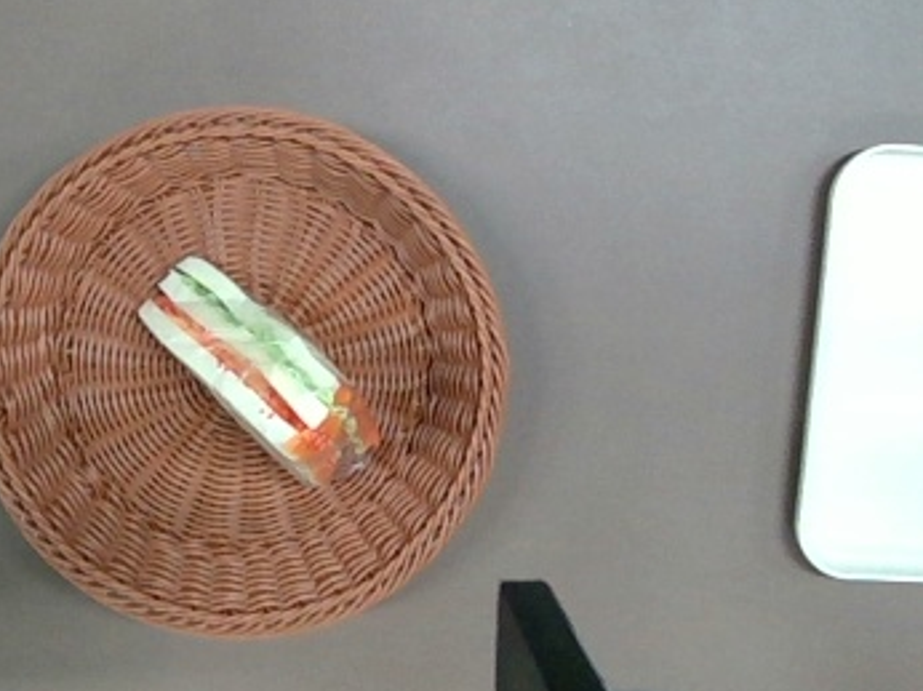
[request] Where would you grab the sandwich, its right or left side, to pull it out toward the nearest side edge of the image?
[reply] Left.
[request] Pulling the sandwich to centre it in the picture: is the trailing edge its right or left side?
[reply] Left.
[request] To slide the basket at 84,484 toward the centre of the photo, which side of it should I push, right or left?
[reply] Left.
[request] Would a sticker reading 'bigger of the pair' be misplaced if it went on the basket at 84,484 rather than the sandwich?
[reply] No.
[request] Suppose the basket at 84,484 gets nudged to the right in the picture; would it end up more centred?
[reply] Yes.
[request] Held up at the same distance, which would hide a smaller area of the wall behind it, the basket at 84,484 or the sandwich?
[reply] The sandwich.
